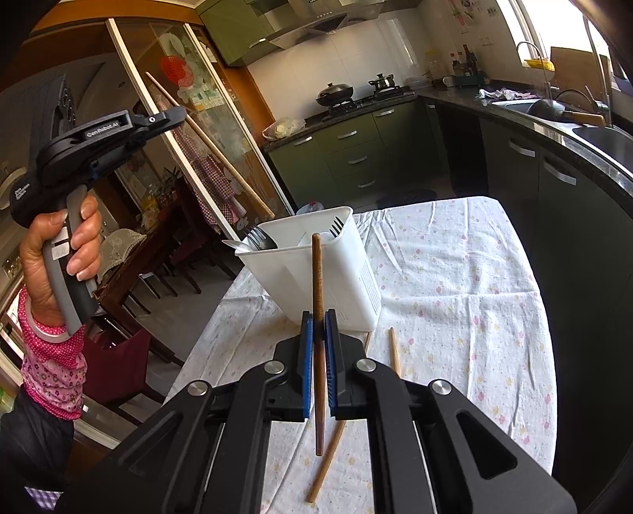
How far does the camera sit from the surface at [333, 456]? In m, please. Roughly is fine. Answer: Roughly 0.2 m
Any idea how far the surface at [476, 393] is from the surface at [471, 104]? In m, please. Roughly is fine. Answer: Roughly 1.1 m
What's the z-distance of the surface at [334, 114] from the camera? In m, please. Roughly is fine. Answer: Roughly 1.7 m
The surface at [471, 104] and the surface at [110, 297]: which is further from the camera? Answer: The surface at [110, 297]
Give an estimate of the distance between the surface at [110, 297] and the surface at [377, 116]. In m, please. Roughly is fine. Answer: Roughly 2.3 m
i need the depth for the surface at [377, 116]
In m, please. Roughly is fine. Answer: Roughly 1.5 m
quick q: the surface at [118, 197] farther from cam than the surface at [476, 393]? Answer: Yes
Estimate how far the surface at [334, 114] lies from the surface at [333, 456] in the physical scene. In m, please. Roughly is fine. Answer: Roughly 2.0 m
